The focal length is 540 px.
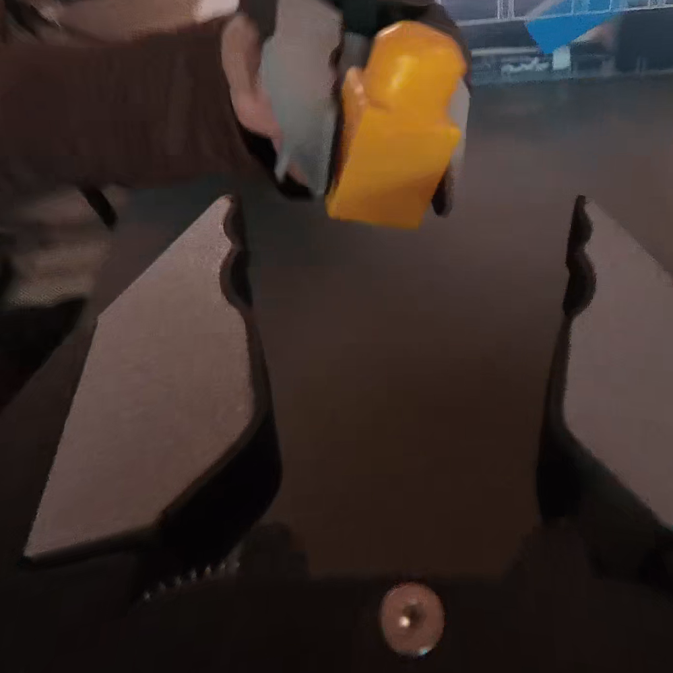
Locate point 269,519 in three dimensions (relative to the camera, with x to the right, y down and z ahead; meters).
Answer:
(-0.023, 0.069, 0.237)

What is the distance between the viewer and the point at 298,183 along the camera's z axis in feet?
0.950

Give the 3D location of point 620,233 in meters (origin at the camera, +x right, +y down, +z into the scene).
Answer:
(0.060, -0.022, 0.105)

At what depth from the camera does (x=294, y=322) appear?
287 mm

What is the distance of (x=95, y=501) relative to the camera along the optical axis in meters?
0.072

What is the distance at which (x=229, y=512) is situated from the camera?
76 millimetres

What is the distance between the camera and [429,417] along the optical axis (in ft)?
0.793

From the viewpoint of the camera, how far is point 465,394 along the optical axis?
24.3 cm

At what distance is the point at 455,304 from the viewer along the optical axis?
269 millimetres

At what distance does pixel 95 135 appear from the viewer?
0.348 metres

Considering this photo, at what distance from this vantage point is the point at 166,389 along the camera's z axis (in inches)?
3.29
